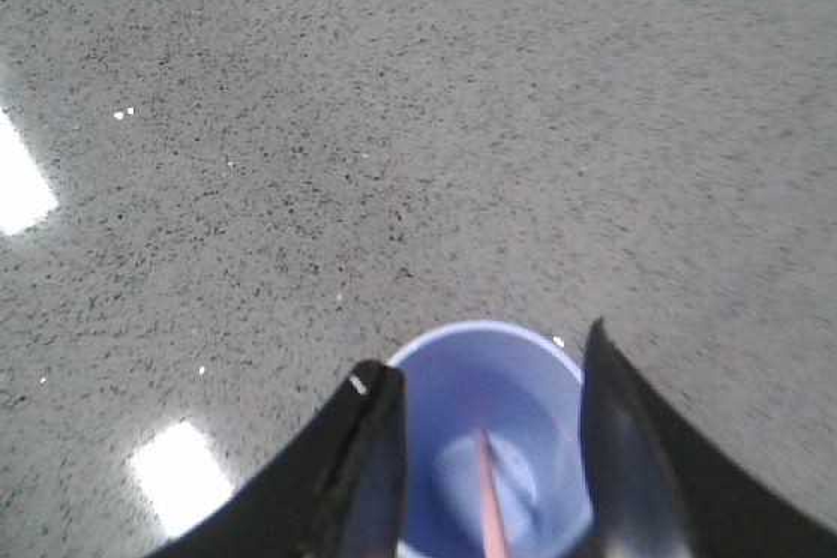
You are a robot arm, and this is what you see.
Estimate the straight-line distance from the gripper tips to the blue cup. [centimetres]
roughly 16 cm
